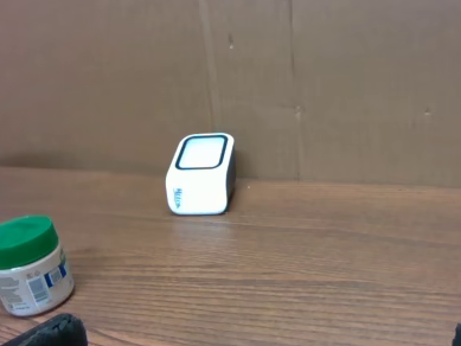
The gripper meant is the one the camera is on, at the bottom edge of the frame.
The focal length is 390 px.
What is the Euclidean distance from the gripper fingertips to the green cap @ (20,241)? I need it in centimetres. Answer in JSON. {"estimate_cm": 36.5}
